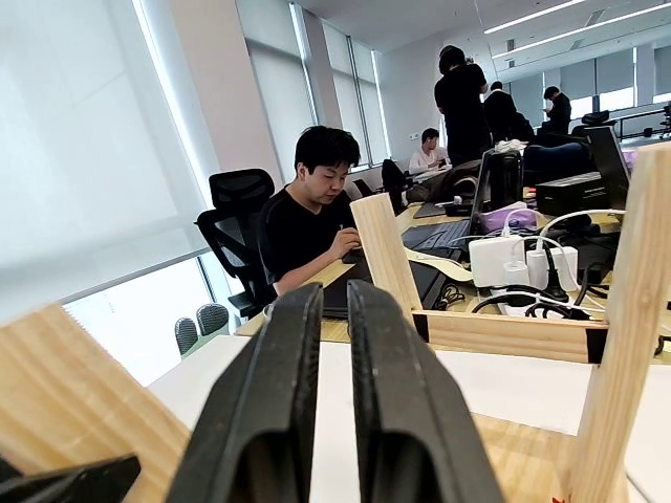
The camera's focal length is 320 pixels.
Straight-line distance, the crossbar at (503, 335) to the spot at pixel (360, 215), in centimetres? 12.8 cm
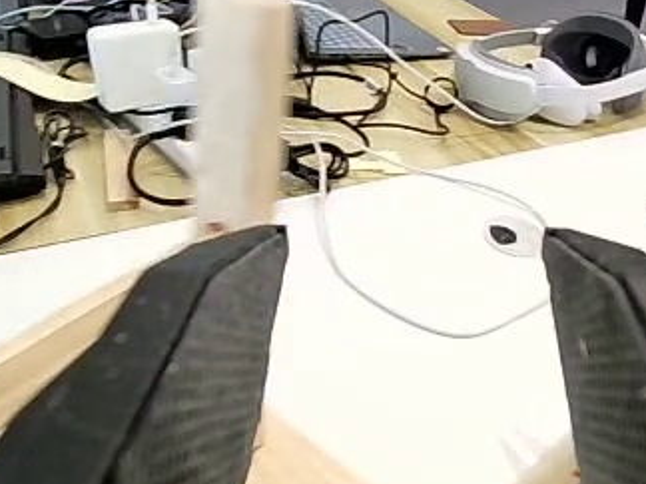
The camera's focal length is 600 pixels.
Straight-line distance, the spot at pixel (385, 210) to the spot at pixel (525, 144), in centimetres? 23.4 cm
